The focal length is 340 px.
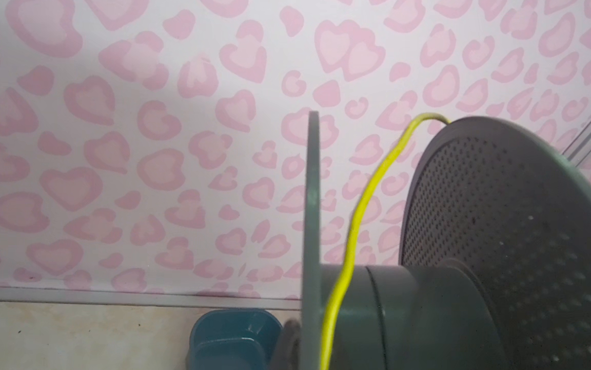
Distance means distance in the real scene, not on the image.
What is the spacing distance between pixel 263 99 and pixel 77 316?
0.426 m

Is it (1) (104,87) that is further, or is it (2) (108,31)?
(1) (104,87)

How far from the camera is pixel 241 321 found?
634mm

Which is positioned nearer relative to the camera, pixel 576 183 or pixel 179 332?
pixel 576 183

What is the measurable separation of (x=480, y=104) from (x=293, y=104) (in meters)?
0.360

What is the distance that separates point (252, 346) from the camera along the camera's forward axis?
25.80 inches

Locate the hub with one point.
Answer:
(414,341)

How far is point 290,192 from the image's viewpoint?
0.616 meters

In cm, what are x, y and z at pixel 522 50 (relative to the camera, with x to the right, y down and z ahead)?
(39.6, -22.0, 56.5)

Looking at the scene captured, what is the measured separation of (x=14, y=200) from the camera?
48.9 centimetres

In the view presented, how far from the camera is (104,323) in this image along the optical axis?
580 mm

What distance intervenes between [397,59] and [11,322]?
2.199 feet

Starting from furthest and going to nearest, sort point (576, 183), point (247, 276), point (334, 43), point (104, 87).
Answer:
1. point (247, 276)
2. point (334, 43)
3. point (104, 87)
4. point (576, 183)

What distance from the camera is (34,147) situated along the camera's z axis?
17.83 inches

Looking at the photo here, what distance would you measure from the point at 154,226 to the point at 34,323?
7.81 inches

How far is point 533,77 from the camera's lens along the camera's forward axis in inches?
23.80

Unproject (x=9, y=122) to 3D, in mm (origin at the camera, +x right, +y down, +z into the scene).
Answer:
(-347, -74, 425)

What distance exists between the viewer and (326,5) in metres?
0.440
